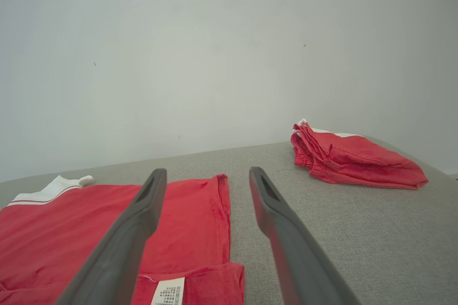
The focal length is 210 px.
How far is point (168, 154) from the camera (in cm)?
68.2
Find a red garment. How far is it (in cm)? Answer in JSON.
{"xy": [344, 159], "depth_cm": 30.2}
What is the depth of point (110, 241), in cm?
6.8
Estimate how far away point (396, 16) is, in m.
0.508
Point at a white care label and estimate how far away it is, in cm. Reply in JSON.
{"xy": [168, 292], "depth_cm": 18.5}
